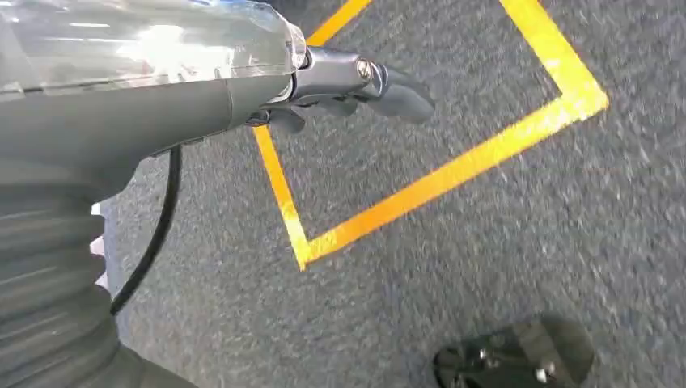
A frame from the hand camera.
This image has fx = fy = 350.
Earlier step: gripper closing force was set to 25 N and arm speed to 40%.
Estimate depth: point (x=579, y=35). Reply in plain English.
That's 53.0 cm.
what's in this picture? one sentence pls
A grey and black robot hand and arm reach over a dark grey carpet marked with yellow-orange tape, with a black shoe-like object at the bottom edge.
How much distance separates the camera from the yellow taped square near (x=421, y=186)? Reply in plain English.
The depth is 63.2 cm.
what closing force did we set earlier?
25 N
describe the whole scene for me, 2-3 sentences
The view looks down at a speckled grey carpet with strips of yellow-orange tape forming a boxy outline. A grey robot arm with a ribbed sleeve, a clear shiny cover and dark fingers comes in from the left, with a black cable hanging beside it. A dark, shoe-like object is partly visible at the bottom.
